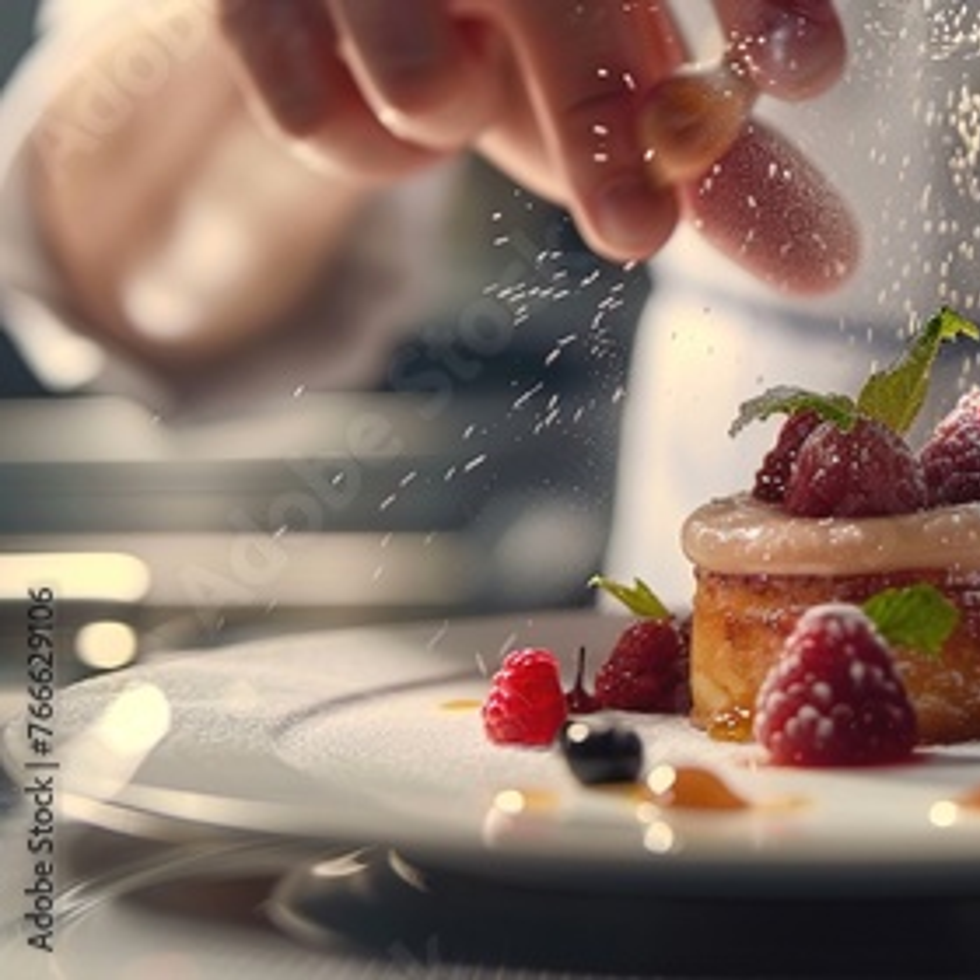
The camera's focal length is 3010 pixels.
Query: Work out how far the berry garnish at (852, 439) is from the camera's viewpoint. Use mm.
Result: approximately 475 millimetres
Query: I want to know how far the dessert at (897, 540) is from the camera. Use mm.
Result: approximately 470 millimetres
